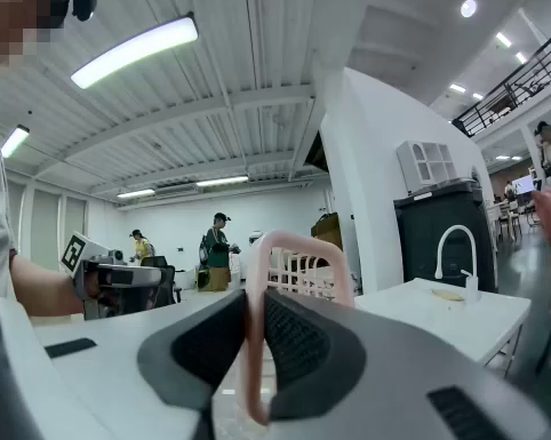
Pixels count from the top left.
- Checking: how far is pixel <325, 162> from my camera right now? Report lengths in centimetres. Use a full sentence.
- The camera is separated from pixel <325, 162> by 342.9 centimetres.
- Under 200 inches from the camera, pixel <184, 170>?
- Yes
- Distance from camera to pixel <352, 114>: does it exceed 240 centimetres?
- No
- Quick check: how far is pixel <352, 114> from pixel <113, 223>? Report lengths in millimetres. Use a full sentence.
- The direct distance between pixel <352, 114> and pixel <113, 223> works out to 5771 millimetres.
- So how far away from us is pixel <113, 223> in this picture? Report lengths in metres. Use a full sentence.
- From where the picture was taken, pixel <113, 223> is about 3.643 metres away.
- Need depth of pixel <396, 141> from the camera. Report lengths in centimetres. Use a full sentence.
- The depth of pixel <396, 141> is 218.1 centimetres.
